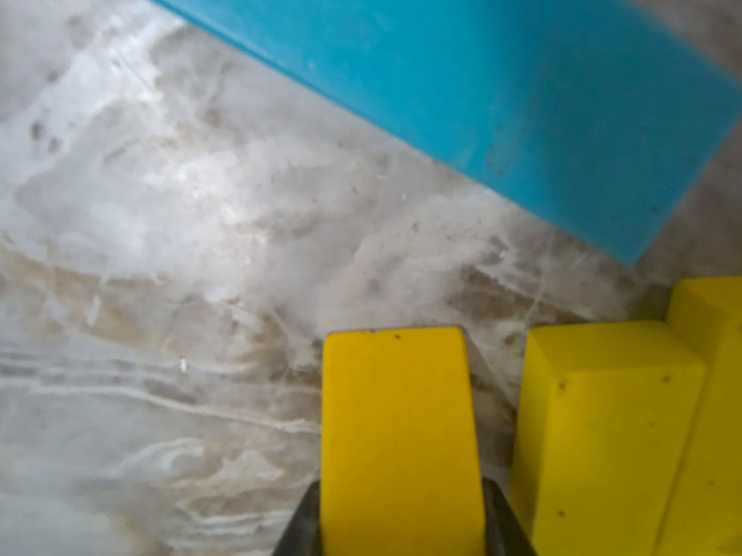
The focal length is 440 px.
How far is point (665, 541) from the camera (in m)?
0.10
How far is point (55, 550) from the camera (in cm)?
10.8
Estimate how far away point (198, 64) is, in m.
0.07
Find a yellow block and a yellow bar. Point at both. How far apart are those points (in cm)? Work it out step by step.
Yellow block: at (611, 380), depth ≈ 8.0 cm
Yellow bar: at (402, 480), depth ≈ 8.0 cm
Gap across the image ≈ 4.2 cm
Depth gap = 8.0 − 8.0 = 0.0 cm
Straight-line distance = √(gap across the image² + depth gap²) = √(4.2² + 0.0²) = 4.2 cm
